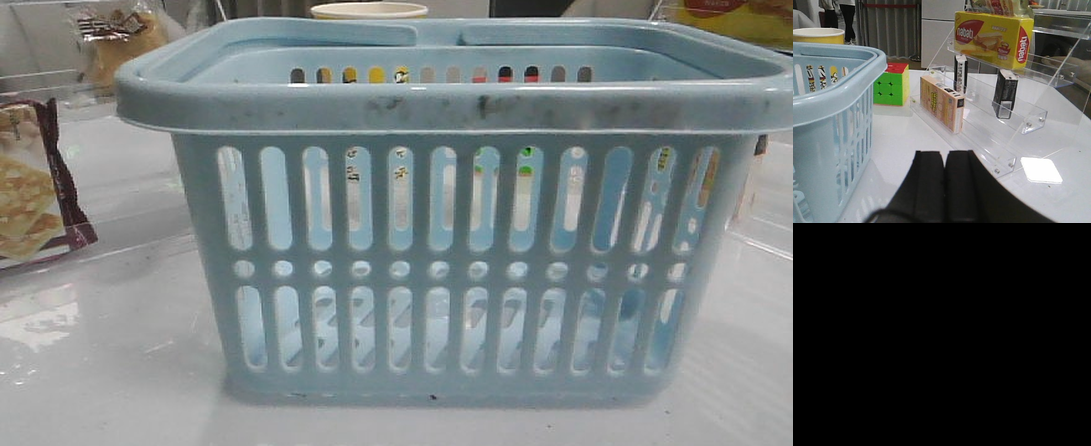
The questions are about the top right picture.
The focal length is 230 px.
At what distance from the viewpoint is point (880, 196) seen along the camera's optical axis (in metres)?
0.334

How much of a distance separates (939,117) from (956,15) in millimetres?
240

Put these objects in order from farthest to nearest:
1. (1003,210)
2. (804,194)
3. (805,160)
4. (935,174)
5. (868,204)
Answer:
1. (868,204)
2. (804,194)
3. (805,160)
4. (935,174)
5. (1003,210)

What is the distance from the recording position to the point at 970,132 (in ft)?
1.648

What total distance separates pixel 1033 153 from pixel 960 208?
1.368 feet

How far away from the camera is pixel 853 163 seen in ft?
1.039

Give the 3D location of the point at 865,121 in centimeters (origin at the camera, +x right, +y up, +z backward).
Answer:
(-11.0, -2.3, -33.8)

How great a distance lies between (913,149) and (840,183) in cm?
17.6

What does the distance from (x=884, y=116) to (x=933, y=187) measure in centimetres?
48.6

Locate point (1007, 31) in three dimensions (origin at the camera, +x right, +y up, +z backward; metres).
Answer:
(0.123, 0.137, -0.425)

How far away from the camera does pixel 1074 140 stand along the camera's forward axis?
0.494m

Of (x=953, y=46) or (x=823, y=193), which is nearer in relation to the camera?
(x=823, y=193)

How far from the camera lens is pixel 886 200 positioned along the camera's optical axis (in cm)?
32.7

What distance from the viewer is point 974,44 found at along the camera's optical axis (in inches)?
19.94

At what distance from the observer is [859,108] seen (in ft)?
0.983

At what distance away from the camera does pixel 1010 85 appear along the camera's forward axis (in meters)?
0.376

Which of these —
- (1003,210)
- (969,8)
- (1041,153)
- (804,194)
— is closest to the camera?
(1003,210)

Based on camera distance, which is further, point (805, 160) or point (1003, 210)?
point (805, 160)

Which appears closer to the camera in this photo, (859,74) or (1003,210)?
(1003,210)

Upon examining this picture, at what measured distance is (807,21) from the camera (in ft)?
5.308

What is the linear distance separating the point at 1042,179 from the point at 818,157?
335mm

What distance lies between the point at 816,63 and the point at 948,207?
364 millimetres

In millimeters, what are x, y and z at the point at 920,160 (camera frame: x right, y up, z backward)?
(-9, -24, -100)
